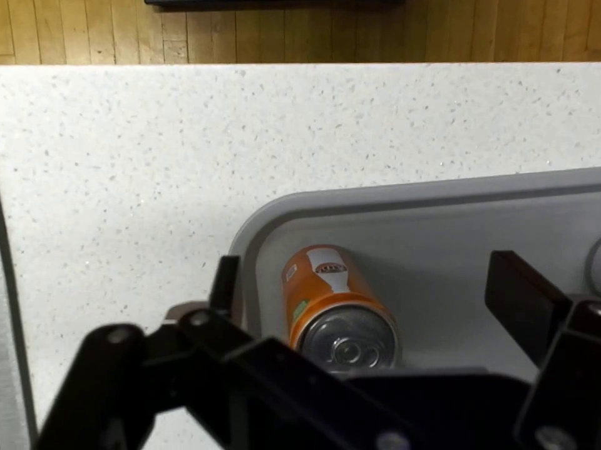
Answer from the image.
Could you estimate how far the upright orange can located at (322, 271) is from the camera?
Roughly 10.5in

Depth-wise, which is further back, the spot at (118, 22) or the spot at (356, 362)?
The spot at (118, 22)

From the camera's point of view, which is nearer: the spot at (91, 404) or the spot at (109, 255)?
The spot at (91, 404)

Pick the farther one: the spot at (322, 21) or the spot at (72, 300).
The spot at (322, 21)

Depth of the spot at (302, 329) from the viewer?
Roughly 8.9in

